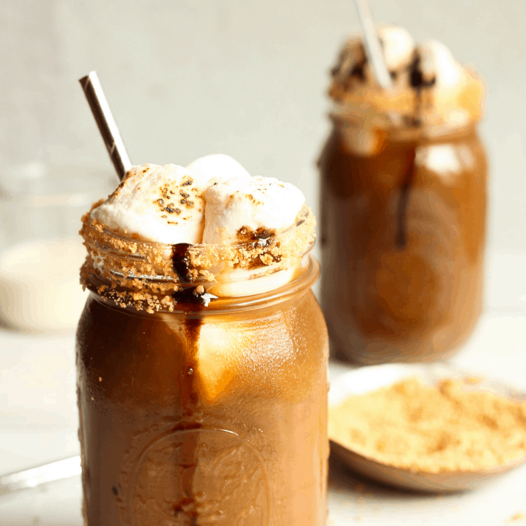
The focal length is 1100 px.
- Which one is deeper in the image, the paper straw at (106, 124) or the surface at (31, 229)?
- the surface at (31, 229)
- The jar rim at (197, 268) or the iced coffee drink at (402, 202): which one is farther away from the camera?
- the iced coffee drink
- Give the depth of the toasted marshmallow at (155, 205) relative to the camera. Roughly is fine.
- 14 inches
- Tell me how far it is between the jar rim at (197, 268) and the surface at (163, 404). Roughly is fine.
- 2 inches
